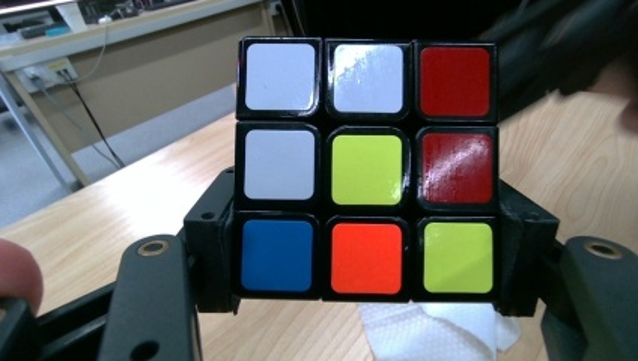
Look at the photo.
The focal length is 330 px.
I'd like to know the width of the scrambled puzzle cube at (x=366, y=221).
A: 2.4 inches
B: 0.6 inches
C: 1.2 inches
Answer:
A
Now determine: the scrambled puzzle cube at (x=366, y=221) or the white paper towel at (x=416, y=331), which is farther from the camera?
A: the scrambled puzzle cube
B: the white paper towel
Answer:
B
